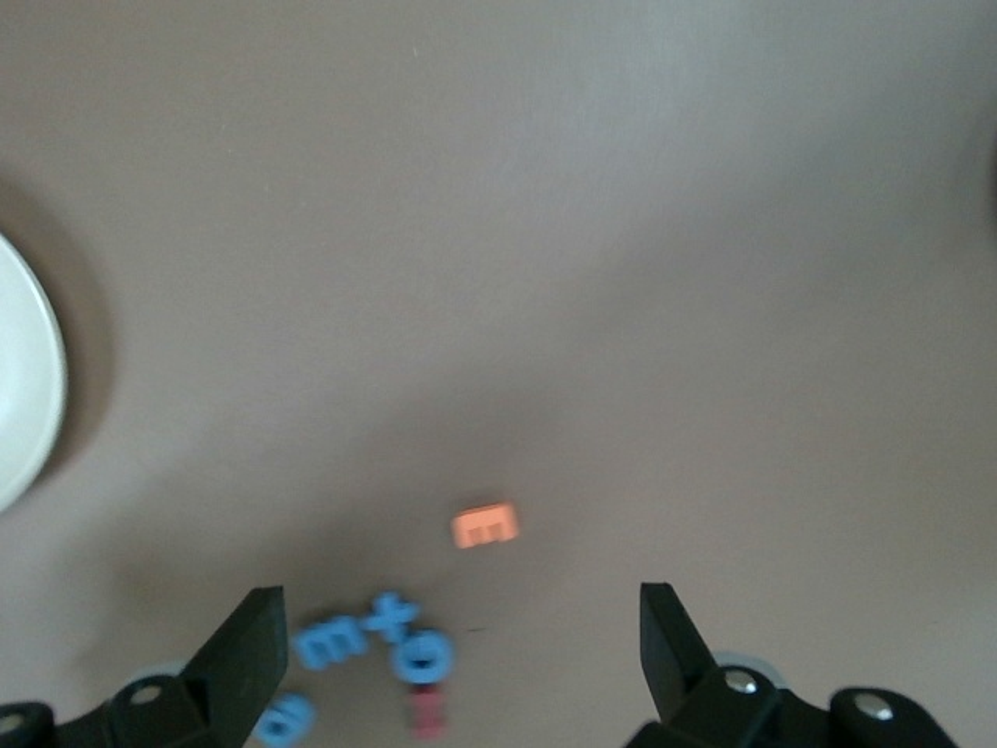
Q: Is the blue letters @ x=345, y=636 left or right of the gripper, and by how much?
A: 3.2 inches left
Q: how far is the blue letters @ x=345, y=636 in front of gripper along the direction its pointing
A: approximately 7.4 inches
